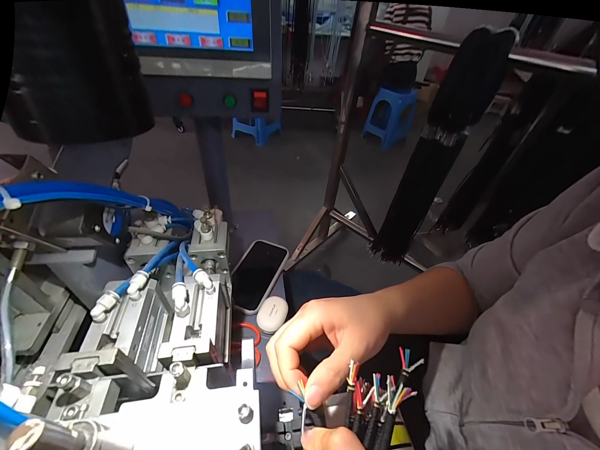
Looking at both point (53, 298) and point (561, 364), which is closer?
point (561, 364)

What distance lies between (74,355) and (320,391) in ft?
0.624

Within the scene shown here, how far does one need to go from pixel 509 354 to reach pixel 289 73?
231.4cm

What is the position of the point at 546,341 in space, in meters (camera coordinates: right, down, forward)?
(0.172, 0.081, 0.177)

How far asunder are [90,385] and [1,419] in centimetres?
9.7

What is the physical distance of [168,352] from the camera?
0.666ft

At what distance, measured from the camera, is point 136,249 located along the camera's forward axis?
301 mm

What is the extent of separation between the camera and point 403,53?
158.9 centimetres

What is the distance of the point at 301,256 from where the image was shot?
48.97 inches

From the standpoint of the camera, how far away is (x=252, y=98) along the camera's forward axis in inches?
13.83

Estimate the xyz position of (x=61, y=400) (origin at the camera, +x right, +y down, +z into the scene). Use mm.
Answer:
(-173, 127, 183)

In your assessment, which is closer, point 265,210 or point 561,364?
point 561,364

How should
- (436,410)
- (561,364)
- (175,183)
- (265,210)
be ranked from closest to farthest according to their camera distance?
(561,364) → (436,410) → (175,183) → (265,210)

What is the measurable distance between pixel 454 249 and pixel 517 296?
3.411 feet

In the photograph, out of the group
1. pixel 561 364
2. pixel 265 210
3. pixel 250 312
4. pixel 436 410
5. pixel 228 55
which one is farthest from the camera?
pixel 265 210

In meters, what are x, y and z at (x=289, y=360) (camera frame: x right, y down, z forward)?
(-0.008, 0.101, 0.189)

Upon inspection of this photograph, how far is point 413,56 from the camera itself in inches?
65.52

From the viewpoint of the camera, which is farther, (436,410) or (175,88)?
(175,88)

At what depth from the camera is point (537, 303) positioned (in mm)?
190

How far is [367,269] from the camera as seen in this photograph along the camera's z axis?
1.414 meters

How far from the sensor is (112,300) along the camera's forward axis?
23.4cm

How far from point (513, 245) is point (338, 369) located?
22.0 cm

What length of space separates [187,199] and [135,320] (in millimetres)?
347
